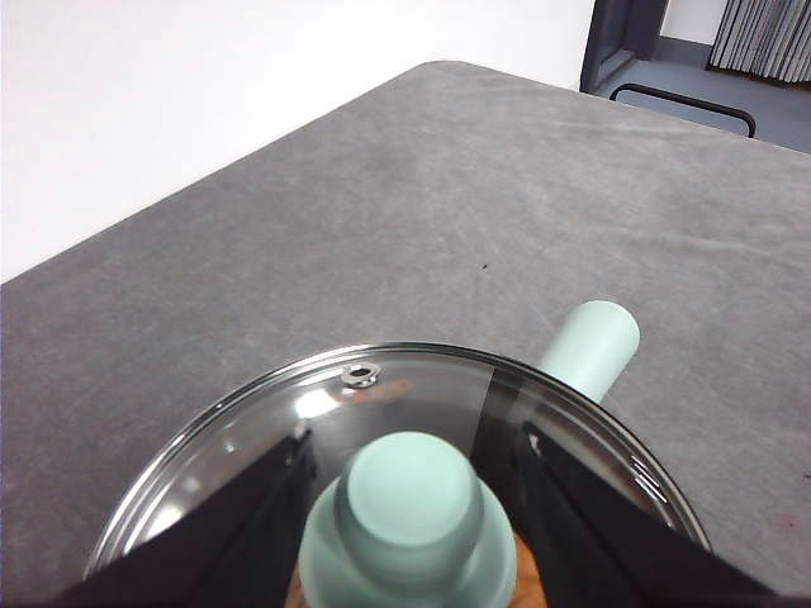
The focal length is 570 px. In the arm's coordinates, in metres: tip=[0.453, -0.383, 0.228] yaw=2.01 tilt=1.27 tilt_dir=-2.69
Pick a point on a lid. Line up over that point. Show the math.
Lid: pixel (350, 395)
Where the gripper would land: (420, 447)
Gap right in the picture ≈ -0.025 m
Gap up in the picture ≈ 0.055 m
Picture right, in the arm's axes = (cos(yaw), sin(yaw)) = (cos(2.01), sin(2.01)) = (-0.425, 0.905)
Picture up, in the arm's axes = (-sin(yaw), cos(yaw)) = (-0.905, -0.425)
Move = gap right × picture right + gap up × picture up = -0.025 × (-0.425, 0.905) + 0.055 × (-0.905, -0.425) = (-0.039, -0.046) m
Target = tip + move = (0.453, -0.383) + (-0.039, -0.046) = (0.414, -0.429) m
Distance to move = √((-0.039)² + (-0.046)²) = 0.060 m
Lined up to begin with (within 0.02 m)? 0.060 ≥ 0.02, so no
